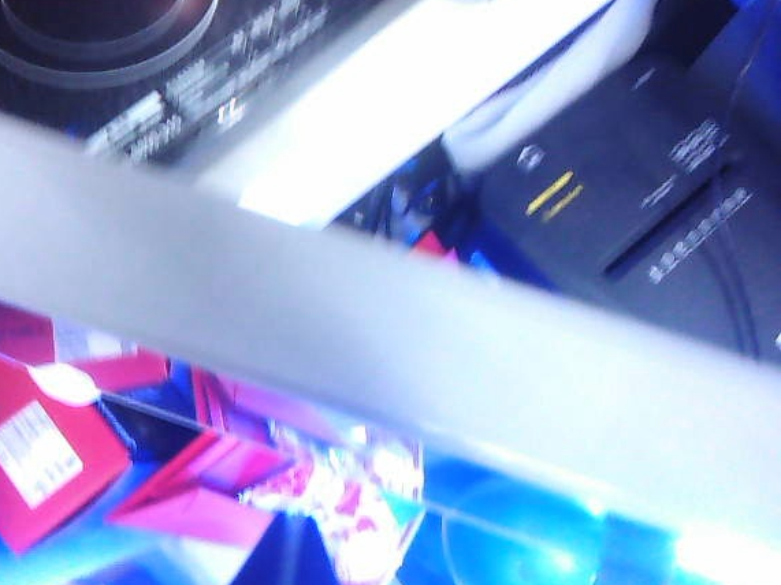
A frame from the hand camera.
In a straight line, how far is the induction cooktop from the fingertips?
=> 34.8 centimetres
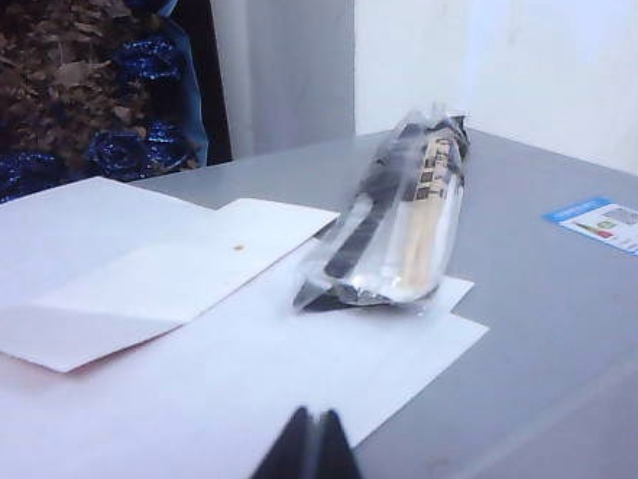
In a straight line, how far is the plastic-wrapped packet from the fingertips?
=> 14.7 centimetres
